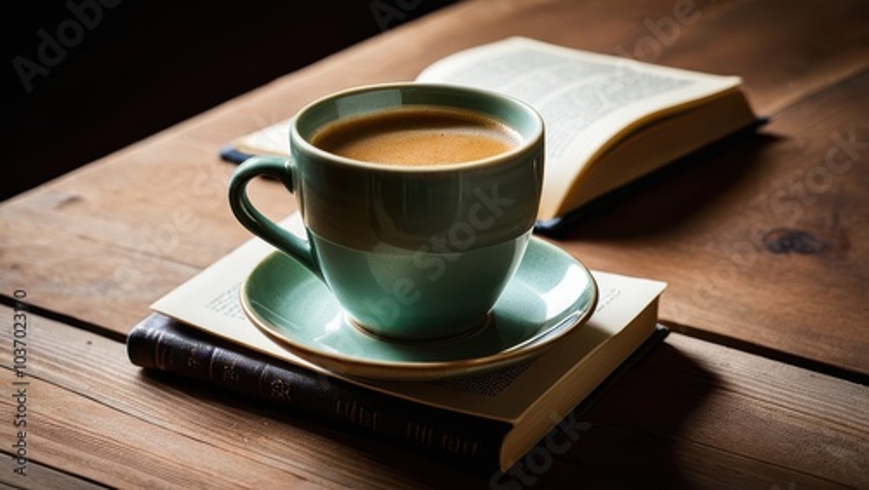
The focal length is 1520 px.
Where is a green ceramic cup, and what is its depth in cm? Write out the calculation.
Location: (407, 214)
Opposite edges: (230, 200), (532, 221)
Span in the image = √((532 - 230)² + (221 - 200)²) = 303 px
Real span ≈ 11.7 cm
Depth = focal length × real span / span in the image = 1520 × 11.7 / 303 = 58.7 cm
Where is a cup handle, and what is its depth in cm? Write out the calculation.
Location: (259, 218)
Opposite edges: (245, 160), (318, 277)
Span in the image = √((318 - 245)² + (277 - 160)²) = 138 px
Real span ≈ 5.5 cm
Depth = focal length × real span / span in the image = 1520 × 5.5 / 138 = 60.6 cm
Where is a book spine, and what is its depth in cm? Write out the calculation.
Location: (315, 393)
Opposite edges: (127, 337), (499, 449)
Span in the image = √((499 - 127)² + (449 - 337)²) = 388 px
Real span ≈ 15.1 cm
Depth = focal length × real span / span in the image = 1520 × 15.1 / 388 = 59.2 cm
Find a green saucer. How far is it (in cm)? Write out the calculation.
Location: (360, 353)
Opposite edges: (259, 325), (590, 315)
Span in the image = √((590 - 259)² + (325 - 315)²) = 331 px
Real span ≈ 13.3 cm
Depth = focal length × real span / span in the image = 1520 × 13.3 / 331 = 61.1 cm
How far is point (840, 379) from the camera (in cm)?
62.6
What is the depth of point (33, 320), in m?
0.672
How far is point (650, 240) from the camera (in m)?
0.743
